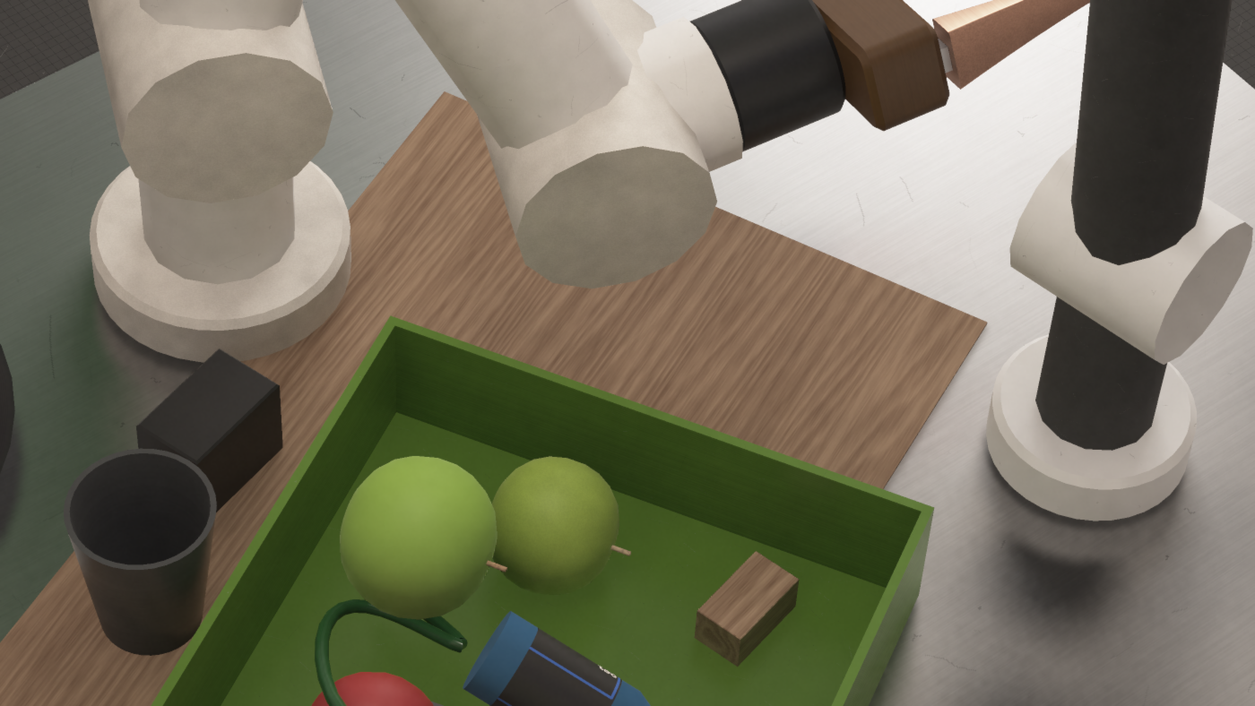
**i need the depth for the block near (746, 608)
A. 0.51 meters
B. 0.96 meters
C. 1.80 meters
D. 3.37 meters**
C

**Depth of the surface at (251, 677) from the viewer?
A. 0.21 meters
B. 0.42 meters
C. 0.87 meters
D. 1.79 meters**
D

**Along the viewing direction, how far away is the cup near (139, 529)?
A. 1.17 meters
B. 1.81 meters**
B

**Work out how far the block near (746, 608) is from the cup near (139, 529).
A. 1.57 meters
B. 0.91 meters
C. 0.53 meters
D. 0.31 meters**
D

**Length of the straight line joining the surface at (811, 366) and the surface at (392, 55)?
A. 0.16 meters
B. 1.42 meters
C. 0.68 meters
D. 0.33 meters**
D

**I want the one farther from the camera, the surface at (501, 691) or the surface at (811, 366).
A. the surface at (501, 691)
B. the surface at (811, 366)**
B

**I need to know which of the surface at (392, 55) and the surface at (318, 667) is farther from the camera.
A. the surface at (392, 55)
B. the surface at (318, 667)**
A

